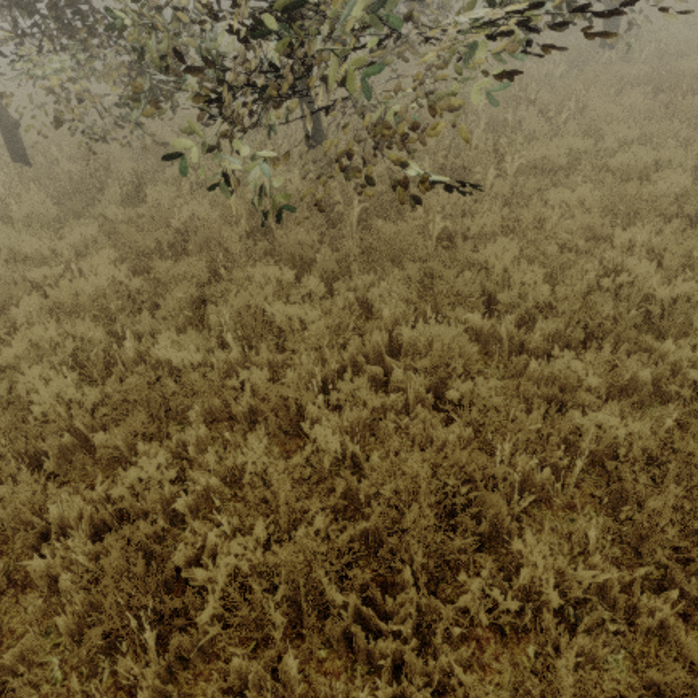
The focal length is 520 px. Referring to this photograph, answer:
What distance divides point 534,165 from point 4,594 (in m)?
8.89

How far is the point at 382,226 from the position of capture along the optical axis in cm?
685

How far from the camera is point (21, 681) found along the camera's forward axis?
9.19ft

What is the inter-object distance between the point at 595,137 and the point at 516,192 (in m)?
2.98

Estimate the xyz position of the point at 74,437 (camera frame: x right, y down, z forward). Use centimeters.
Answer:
(-242, 79, 435)

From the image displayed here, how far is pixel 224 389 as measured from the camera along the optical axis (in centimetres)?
449

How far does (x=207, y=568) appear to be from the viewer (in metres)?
3.21

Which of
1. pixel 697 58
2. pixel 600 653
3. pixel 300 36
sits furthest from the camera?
pixel 697 58

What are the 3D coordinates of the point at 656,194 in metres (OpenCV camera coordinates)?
(3.78, -1.89, 6.80)

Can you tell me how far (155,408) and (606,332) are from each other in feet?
13.9

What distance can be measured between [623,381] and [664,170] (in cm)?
478

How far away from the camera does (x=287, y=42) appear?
4.21 m

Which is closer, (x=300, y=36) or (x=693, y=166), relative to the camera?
(x=300, y=36)

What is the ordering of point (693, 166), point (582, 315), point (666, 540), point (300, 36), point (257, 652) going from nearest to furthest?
point (257, 652) < point (666, 540) < point (300, 36) < point (582, 315) < point (693, 166)

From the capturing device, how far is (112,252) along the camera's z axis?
666 centimetres

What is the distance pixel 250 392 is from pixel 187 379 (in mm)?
679

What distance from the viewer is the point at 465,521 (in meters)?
3.35

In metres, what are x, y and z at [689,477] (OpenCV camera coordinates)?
(2.09, 0.81, 3.32)

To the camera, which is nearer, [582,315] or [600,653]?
[600,653]

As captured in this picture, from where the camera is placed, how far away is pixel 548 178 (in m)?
8.07

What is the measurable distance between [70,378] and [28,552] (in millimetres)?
1715

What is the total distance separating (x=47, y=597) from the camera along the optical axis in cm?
318

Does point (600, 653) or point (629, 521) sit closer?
point (600, 653)
